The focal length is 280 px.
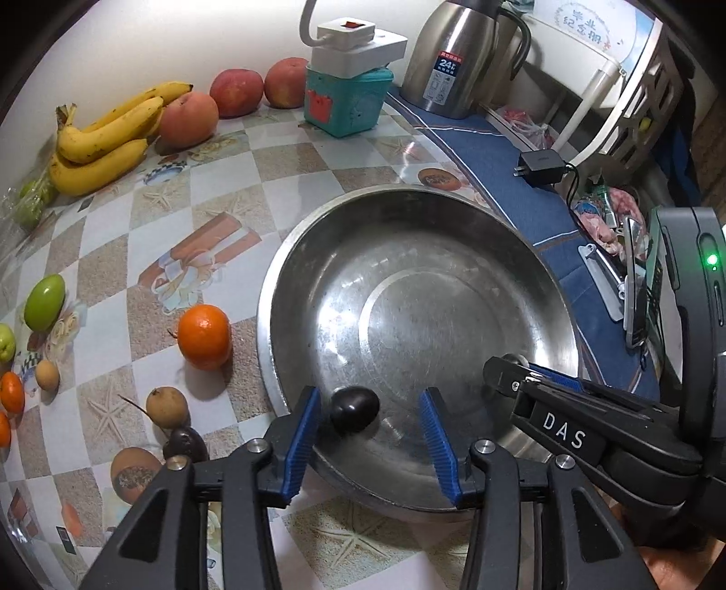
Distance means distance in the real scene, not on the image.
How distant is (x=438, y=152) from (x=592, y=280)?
25.5cm

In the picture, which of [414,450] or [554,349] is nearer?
[414,450]

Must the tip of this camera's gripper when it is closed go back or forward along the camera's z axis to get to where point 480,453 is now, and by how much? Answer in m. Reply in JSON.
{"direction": "back", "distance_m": 0.059}

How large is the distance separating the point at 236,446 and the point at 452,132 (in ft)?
1.471

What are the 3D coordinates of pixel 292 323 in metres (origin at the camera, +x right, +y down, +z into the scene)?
(-0.043, 0.003, 0.156)

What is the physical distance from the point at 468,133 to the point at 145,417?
0.516 m

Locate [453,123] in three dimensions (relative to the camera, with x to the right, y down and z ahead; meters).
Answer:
(0.138, -0.314, 0.351)

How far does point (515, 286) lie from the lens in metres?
0.219

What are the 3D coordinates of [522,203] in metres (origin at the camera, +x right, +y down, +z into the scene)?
(0.196, -0.146, 0.290)

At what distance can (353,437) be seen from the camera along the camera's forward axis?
148 millimetres

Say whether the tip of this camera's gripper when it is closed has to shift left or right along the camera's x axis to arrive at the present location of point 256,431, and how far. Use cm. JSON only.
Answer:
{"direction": "left", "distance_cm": 6.4}

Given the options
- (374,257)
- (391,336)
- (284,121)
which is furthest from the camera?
(284,121)

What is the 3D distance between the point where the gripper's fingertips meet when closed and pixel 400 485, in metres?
0.059

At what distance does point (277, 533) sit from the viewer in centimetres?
12.0

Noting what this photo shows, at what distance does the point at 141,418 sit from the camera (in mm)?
126

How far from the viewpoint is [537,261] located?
203 mm

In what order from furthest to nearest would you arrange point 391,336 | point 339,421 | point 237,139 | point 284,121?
point 284,121 > point 237,139 > point 391,336 > point 339,421

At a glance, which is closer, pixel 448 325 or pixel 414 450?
pixel 414 450

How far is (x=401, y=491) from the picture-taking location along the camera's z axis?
12.5 cm

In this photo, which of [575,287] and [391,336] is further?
[575,287]

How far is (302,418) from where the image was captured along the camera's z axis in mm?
95

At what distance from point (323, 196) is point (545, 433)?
0.226 metres

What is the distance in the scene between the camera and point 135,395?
0.427 ft

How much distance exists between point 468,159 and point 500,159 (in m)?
0.079

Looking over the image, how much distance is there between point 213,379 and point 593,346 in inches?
13.51

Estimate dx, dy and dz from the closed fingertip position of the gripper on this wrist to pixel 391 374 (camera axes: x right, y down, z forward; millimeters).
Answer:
(15, 0, 43)

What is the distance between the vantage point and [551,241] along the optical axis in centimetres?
27.3
